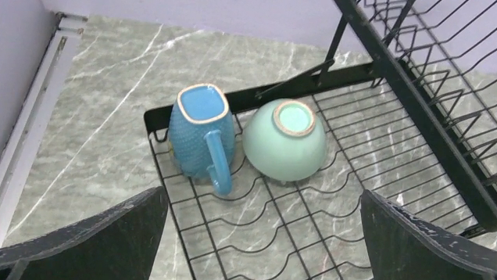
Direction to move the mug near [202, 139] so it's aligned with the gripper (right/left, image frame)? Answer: Right.
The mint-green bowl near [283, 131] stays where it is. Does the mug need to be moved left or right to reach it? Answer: Right.
